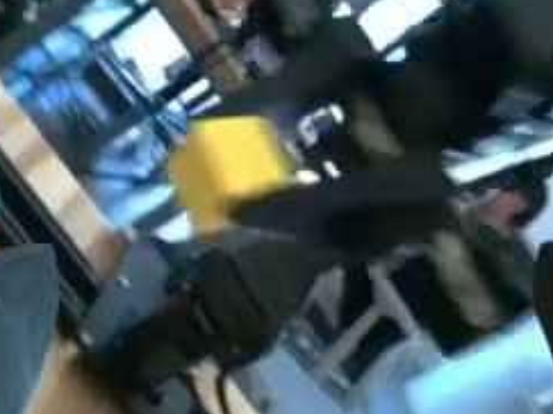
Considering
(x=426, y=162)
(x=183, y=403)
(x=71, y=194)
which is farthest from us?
(x=71, y=194)

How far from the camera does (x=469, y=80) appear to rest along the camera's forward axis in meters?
0.287

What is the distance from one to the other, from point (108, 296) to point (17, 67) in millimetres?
1840

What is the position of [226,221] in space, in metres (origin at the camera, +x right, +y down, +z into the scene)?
(-0.018, 0.005, 0.256)

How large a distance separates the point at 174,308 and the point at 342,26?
341 mm

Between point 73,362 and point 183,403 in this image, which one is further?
point 183,403

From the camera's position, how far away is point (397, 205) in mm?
272

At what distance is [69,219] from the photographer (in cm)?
68.1

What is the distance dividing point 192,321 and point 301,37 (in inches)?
12.94

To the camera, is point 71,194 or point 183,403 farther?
point 71,194

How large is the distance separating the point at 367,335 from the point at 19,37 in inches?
53.72

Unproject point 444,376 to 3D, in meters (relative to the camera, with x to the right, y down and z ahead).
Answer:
(0.999, 1.011, 4.591)

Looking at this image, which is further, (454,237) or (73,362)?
(73,362)

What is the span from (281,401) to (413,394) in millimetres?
1688

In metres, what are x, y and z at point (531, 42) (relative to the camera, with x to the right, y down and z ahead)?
(0.088, -0.058, 0.259)

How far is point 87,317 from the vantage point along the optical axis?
0.578m

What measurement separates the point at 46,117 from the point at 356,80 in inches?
88.76

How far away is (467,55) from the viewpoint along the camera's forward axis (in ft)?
0.928

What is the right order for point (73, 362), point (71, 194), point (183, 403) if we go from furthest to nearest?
point (71, 194) → point (183, 403) → point (73, 362)

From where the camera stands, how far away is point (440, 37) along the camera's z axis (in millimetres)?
292

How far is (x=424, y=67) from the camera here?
0.988 feet

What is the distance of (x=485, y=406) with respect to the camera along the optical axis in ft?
14.795

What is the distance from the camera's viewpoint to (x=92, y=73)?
272.4cm
